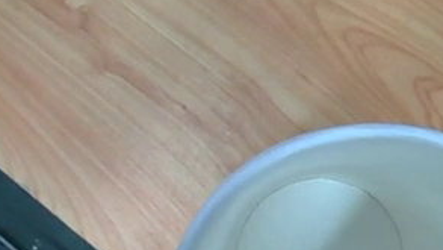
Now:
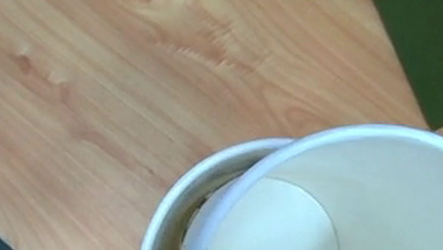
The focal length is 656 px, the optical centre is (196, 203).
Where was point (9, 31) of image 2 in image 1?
out of view
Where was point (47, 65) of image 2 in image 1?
out of view
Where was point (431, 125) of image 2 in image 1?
out of view
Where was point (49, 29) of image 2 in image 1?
out of view
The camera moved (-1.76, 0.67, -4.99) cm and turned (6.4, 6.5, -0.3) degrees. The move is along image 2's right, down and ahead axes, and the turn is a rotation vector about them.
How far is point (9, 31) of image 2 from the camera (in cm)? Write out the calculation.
Same point in image 1: out of view, so can't triangulate
Estimated depth ≈ 38.5 cm
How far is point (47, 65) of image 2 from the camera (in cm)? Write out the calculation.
Same point in image 1: out of view, so can't triangulate
Estimated depth ≈ 38.5 cm
